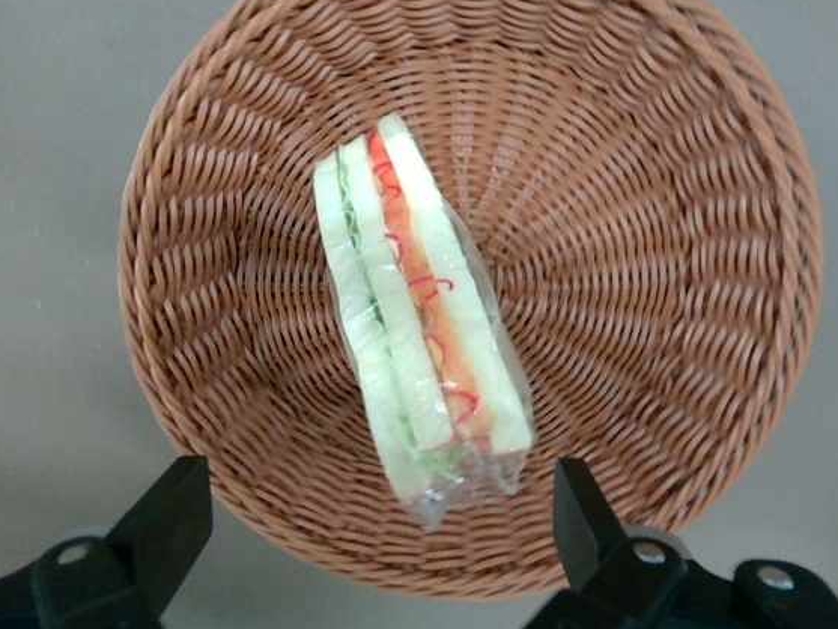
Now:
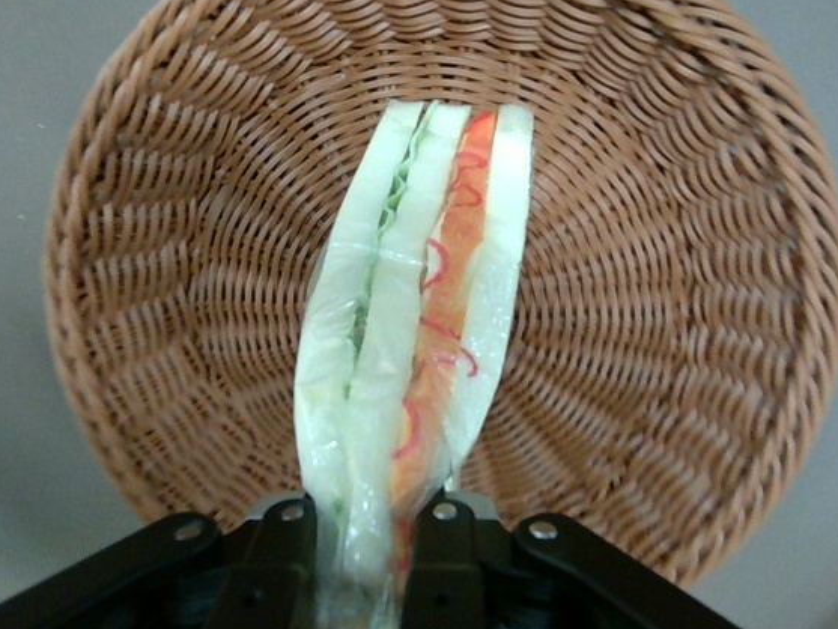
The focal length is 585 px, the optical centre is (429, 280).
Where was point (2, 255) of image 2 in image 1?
[94, 382]
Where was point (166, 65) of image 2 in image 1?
[170, 171]
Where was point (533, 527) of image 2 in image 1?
on the gripper
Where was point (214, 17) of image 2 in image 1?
[193, 118]
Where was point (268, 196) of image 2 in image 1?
[289, 245]
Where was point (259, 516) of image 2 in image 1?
on the gripper
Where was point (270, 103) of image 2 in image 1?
[260, 169]
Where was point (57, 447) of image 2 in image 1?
hidden
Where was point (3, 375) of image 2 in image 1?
[132, 483]
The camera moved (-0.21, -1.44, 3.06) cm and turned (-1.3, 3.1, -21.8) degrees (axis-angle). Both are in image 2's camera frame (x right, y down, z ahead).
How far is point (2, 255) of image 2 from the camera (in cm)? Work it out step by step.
Same point in image 1: (94, 382)
Lens distortion: small
Corrected for the turn = (94, 382) rotated by (1.3, -3.1, 21.8) degrees = (40, 230)
Disparity in x = 40 - 2 = 38 px
Pixels from centre = 40 - 429 = -389 px
Depth = (focal length × move right - pixels from centre × move ahead) / disparity = (585 × (-0.21) - (-389) × 3.06) / 38 = (-122.85 - (-1190.34)) / 38 = 1067.49 / 38 = 28.1 cm
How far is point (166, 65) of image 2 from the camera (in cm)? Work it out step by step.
Same point in image 1: (170, 171)
Lens distortion: small
Corrected for the turn = (170, 171) rotated by (1.3, -3.1, 21.8) degrees = (194, 57)
Disparity in x = 194 - 166 = 28 px
Pixels from centre = 194 - 429 = -235 px
Depth = (focal length × move right - pixels from centre × move ahead) / disparity = (585 × (-0.21) - (-235) × 3.06) / 28 = (-122.85 - (-719.1)) / 28 = 596.25 / 28 = 21.3 cm
